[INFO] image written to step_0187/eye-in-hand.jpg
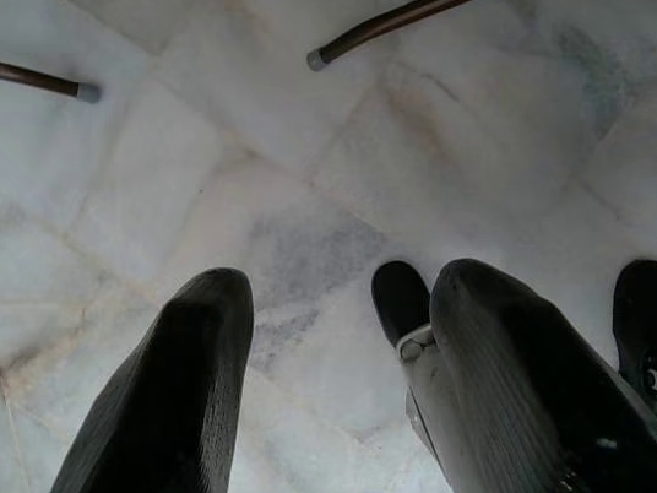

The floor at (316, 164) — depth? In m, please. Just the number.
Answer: 0.683
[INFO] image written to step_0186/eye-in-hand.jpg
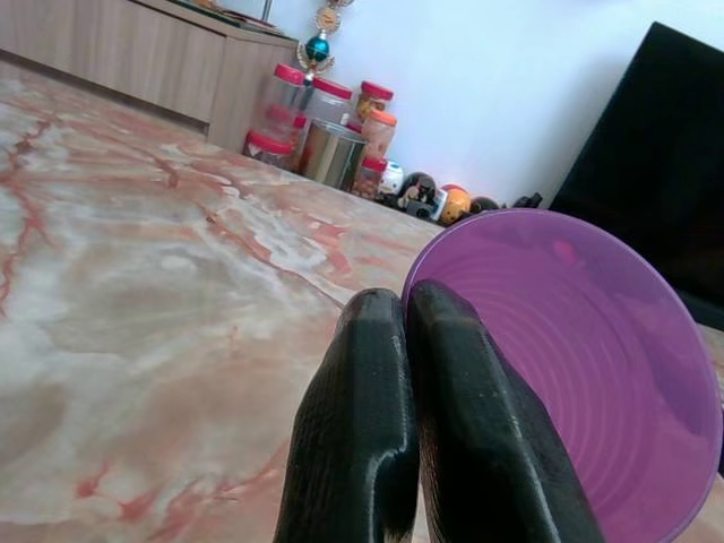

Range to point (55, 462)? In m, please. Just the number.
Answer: 0.198
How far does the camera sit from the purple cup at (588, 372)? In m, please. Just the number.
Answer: 0.127
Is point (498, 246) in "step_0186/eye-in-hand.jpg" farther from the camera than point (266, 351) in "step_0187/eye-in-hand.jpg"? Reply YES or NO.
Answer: NO
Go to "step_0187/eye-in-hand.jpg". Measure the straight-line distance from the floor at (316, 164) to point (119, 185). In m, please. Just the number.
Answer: 0.287
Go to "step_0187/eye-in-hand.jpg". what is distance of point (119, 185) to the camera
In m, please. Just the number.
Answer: 0.704
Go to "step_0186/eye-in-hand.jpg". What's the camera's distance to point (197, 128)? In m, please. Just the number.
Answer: 0.838
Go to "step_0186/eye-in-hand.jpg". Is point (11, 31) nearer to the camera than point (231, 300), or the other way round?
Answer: point (231, 300)
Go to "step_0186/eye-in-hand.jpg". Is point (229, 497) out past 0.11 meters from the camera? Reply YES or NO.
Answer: YES
